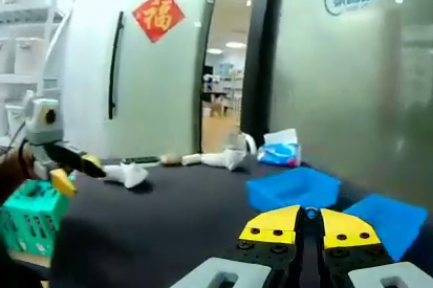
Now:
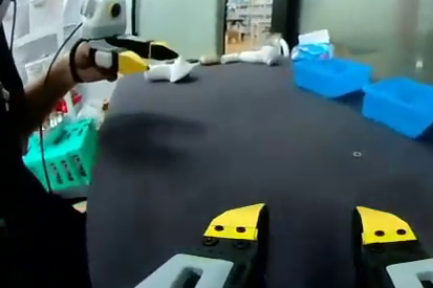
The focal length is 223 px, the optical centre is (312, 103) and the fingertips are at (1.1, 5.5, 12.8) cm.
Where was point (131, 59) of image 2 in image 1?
[59, 178]
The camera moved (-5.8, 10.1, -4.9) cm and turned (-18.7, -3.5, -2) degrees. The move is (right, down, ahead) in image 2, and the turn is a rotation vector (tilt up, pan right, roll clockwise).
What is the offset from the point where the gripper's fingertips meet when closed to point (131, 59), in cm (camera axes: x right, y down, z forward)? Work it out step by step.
In image 1: (59, 178)
Lens distortion: too large to triangulate
Depth ≈ 20.2 cm
Right of the camera ≈ -22.2 cm
Down from the camera ≈ -5.5 cm
Offset = (right, down, depth) − fingertips = (-22.2, -5.5, 20.2) − (1.1, 5.5, 12.8) = (-23.3, -11.0, 7.4) cm
Between the fingers? no
